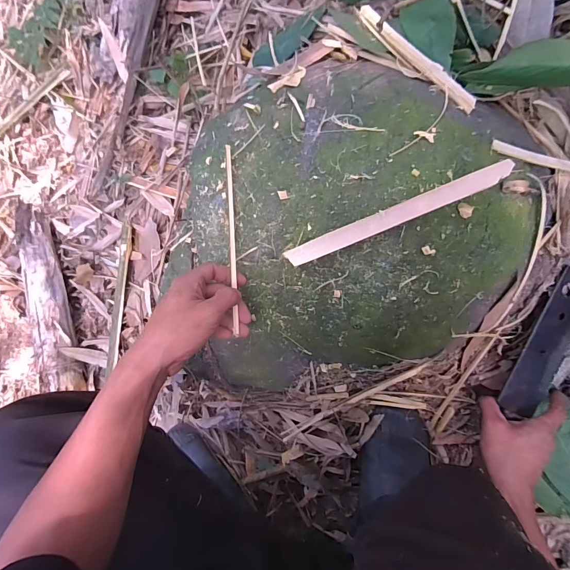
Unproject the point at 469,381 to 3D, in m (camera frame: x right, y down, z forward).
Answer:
(0.262, 0.138, 0.488)

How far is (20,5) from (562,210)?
1.373 meters

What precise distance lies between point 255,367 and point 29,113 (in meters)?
1.020

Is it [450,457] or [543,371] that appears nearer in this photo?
[543,371]

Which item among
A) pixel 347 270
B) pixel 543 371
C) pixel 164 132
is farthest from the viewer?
pixel 164 132

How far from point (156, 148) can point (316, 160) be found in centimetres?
57.6

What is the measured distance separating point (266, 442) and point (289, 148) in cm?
48.1

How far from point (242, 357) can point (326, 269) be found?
16.6 cm

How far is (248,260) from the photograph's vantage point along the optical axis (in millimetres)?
415

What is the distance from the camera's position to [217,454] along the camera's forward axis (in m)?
0.646

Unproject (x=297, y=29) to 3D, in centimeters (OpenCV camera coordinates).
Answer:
(1.8, -36.1, 50.4)

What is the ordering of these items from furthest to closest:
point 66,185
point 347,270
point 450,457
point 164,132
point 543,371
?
point 66,185 → point 164,132 → point 450,457 → point 543,371 → point 347,270

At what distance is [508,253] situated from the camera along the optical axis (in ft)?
1.285

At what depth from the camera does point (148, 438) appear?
0.387m

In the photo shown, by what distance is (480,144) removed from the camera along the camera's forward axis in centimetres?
38.0

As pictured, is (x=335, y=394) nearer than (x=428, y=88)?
No

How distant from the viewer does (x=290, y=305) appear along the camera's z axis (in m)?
0.425

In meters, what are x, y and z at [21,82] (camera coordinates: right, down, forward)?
(-0.720, -0.553, 0.972)

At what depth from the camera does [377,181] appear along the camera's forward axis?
372 millimetres

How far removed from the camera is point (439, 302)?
39.4 centimetres

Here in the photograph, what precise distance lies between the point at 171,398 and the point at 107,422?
1.530ft

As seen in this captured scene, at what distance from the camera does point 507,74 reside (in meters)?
0.397

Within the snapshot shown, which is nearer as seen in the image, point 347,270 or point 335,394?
point 347,270
